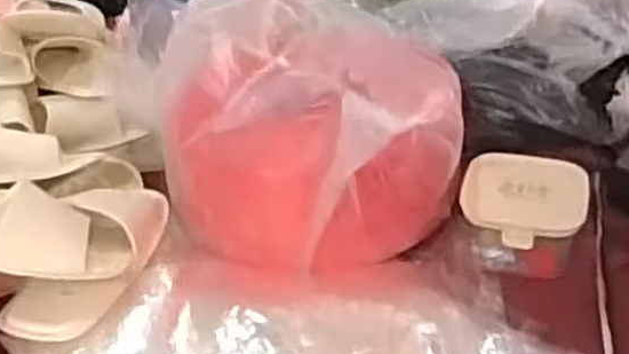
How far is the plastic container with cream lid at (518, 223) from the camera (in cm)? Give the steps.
Edge pixels: (458, 205), (593, 205)
True size ≈ 12.6 cm
Size in pixels = 593 - 458 = 135 px
Focal length ≈ 860 px
Distance from the camera = focal length * true size / size in pixels = 860 * 12.6 / 135 = 80.3 cm
